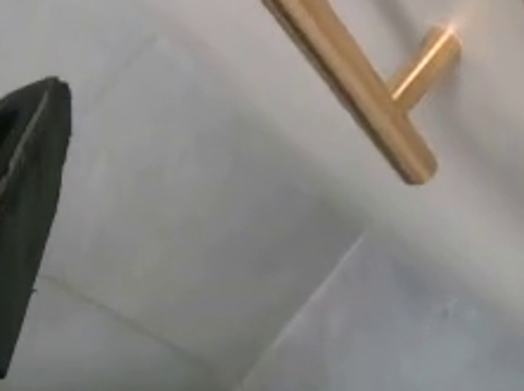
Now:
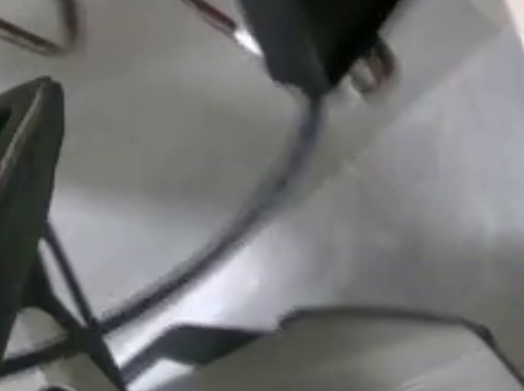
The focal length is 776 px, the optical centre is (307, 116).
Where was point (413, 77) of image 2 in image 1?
[287, 287]
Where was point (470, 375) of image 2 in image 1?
out of view
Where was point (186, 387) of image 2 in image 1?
out of view
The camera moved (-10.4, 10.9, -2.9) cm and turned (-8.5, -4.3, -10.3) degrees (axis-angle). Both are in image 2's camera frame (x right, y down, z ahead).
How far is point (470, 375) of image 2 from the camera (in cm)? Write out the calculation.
In image 1: out of view, so can't triangulate
Estimated depth ≈ 54.0 cm
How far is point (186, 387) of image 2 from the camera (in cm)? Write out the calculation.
In image 1: out of view, so can't triangulate
Estimated depth ≈ 62.4 cm
